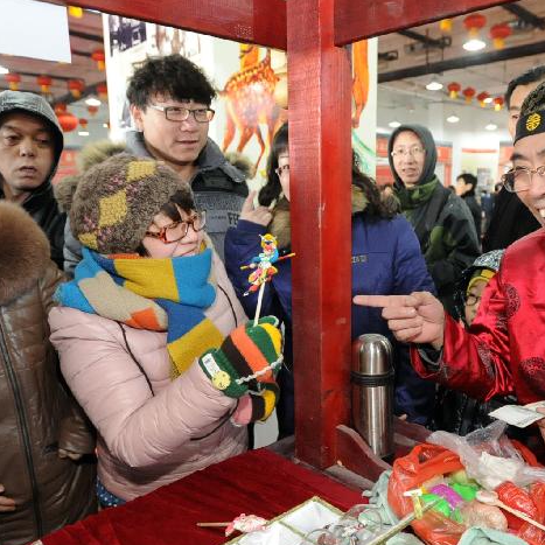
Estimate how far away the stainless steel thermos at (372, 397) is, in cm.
141.9
